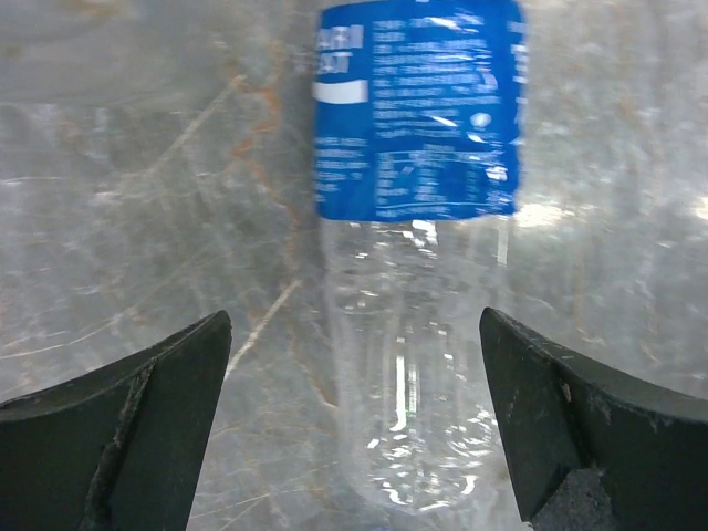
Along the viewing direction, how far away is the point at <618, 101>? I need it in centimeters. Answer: 17.6 cm.
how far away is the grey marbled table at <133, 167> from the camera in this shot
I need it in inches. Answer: 7.1 in.
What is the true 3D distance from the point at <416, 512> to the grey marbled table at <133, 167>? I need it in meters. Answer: 0.231 m.
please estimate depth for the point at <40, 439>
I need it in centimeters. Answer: 6.1 cm.
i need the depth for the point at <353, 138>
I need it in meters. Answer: 0.131 m.
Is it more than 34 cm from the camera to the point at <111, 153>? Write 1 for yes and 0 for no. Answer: 0
